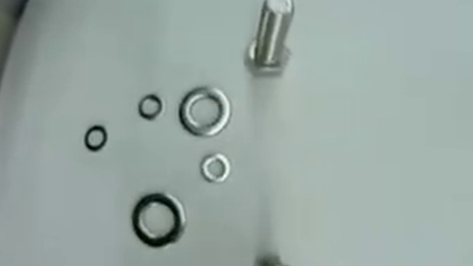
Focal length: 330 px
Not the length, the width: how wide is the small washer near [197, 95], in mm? Close to 35 mm.
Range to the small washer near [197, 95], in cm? I'd estimate 23.4 cm.
